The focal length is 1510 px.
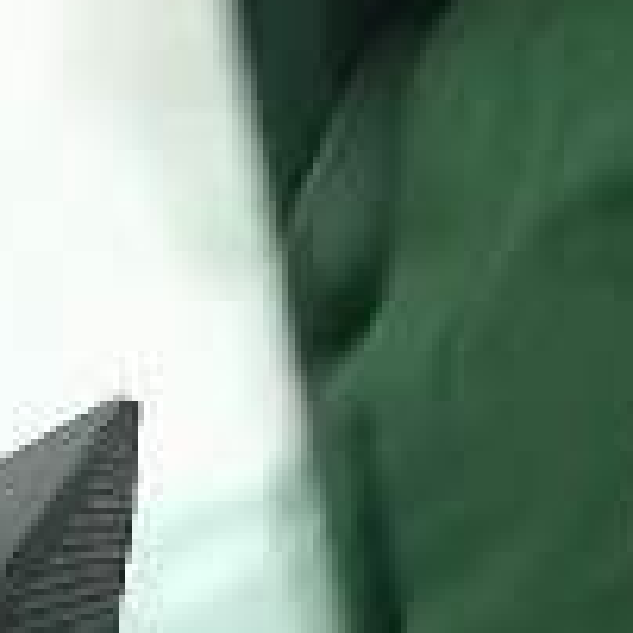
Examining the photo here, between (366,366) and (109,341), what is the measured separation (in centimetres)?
4.3

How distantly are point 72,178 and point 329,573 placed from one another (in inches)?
3.61

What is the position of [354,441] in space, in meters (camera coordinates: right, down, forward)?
(0.006, 0.021, 0.251)

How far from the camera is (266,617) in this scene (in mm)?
268

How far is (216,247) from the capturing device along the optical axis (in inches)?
8.78

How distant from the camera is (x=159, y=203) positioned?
21.6 centimetres

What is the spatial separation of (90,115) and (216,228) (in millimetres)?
26

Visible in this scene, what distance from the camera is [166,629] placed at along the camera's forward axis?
0.262m

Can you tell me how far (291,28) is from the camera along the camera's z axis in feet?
0.685

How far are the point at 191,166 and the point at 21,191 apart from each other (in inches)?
0.93

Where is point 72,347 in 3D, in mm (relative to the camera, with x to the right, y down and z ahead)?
(-36, 4, 224)

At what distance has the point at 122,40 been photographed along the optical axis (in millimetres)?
202

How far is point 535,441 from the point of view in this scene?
264mm

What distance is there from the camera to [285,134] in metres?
0.217

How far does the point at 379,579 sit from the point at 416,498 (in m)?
0.018

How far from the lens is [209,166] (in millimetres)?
216

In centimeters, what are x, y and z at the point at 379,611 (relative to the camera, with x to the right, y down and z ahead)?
(1.1, 5.3, 27.5)

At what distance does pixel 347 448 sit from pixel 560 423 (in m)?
0.040
